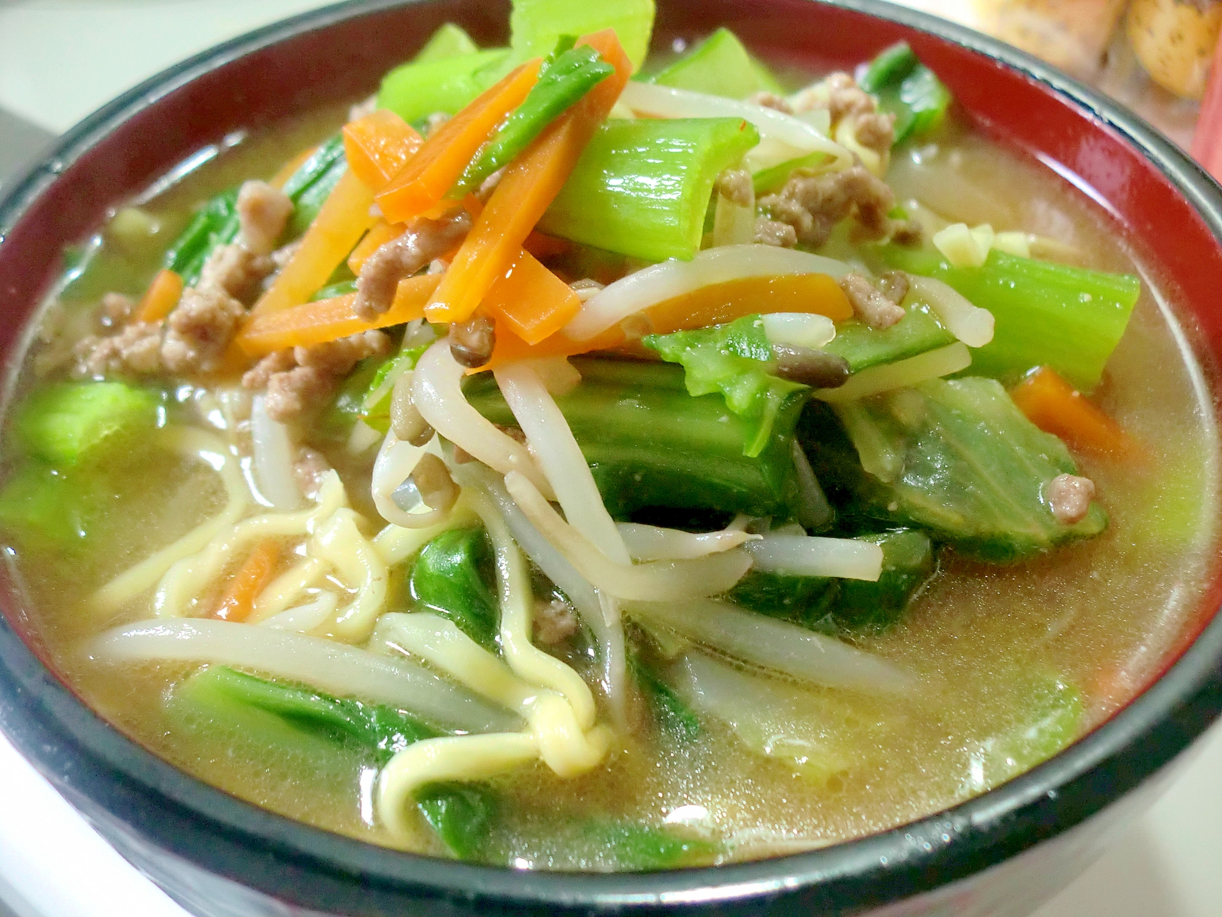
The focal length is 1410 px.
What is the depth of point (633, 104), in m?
0.192
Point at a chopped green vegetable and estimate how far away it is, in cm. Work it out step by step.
Pixel: (663, 442)
Opposite edges: (473, 379), (795, 484)
Apparent size = sqrt((795 - 473)**2 + (484 - 379)**2) = 339 px
Actual size ~ 4.0 cm
Distance = focal length * actual size / apparent size = 1410 * 4.0 / 339 = 16.6 cm
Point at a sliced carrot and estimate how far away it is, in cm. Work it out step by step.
Pixel: (689, 314)
Opposite edges: (480, 369), (839, 288)
Apparent size = sqrt((839 - 480)**2 + (369 - 288)**2) = 368 px
Actual size ~ 4.4 cm
Distance = focal length * actual size / apparent size = 1410 * 4.4 / 368 = 16.9 cm
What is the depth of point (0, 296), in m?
0.196
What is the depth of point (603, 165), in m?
0.174
